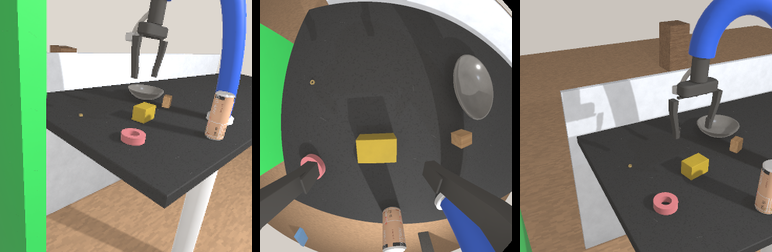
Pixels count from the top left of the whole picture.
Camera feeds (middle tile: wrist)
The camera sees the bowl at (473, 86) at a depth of 0.23 metres.
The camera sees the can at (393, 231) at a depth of 0.18 metres.
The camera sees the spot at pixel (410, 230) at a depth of 1.29 metres.
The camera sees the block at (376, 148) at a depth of 0.19 metres.
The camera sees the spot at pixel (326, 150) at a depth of 0.23 metres.
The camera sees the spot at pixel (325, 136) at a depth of 0.22 metres.
